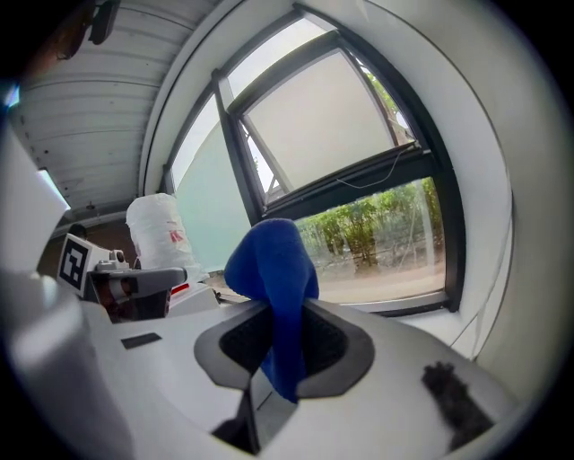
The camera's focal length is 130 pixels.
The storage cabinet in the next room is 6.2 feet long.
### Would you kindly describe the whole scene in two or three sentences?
A wide-angle view shows a gripper holding a blue cloth above a white surface. Behind it is a dark-framed window with greenery outside, and to the left are a white wrapped bundle and a device with a black-and-white square marker.

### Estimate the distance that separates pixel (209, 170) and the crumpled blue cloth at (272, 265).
53.2 inches

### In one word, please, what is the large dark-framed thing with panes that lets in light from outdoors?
Window

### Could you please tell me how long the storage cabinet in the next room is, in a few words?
6.2 feet

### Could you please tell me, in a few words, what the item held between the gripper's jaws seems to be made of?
Soft fabric

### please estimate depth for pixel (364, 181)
18.7 inches

